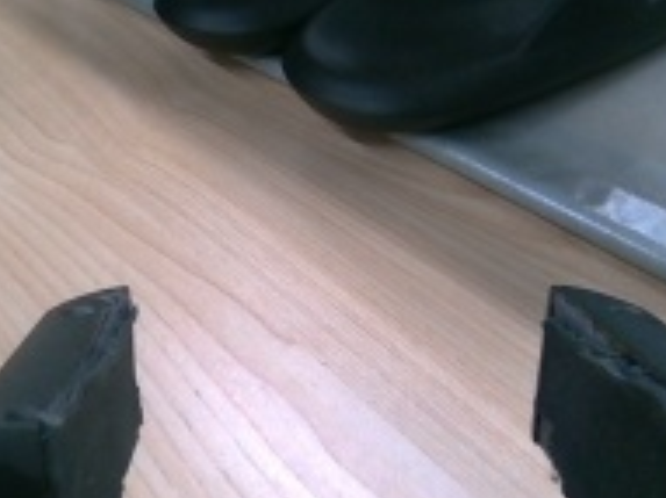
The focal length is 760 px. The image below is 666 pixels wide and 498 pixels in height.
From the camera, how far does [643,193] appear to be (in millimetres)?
269

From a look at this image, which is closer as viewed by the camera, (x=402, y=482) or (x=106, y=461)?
(x=106, y=461)

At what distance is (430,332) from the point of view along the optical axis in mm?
244

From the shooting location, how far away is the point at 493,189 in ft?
0.93

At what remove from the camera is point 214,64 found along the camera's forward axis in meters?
0.36

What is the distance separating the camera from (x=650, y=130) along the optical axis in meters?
0.29

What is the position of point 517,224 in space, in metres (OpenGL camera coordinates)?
(0.064, 0.008, -0.272)

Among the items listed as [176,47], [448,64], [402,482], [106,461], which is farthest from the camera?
[176,47]

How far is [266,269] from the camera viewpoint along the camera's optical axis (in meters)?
0.27

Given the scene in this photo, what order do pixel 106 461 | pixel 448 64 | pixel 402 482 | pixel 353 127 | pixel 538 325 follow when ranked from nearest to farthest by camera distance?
pixel 106 461
pixel 402 482
pixel 538 325
pixel 448 64
pixel 353 127

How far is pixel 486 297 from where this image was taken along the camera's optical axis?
25.1cm

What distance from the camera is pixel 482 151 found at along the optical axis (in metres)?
0.29

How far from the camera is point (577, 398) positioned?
0.300 ft

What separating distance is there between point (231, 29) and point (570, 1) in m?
0.13

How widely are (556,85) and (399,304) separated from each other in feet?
0.35

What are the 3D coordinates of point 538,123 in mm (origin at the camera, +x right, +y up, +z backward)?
(78, 47, -299)

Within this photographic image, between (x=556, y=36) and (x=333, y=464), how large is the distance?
0.569 ft

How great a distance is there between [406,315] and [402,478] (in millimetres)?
58

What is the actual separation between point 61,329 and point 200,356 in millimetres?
163

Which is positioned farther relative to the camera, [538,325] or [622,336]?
[538,325]

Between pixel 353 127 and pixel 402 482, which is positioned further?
pixel 353 127

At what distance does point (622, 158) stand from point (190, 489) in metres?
0.19

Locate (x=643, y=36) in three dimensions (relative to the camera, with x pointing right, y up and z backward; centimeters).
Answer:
(11.7, 8.0, -30.2)
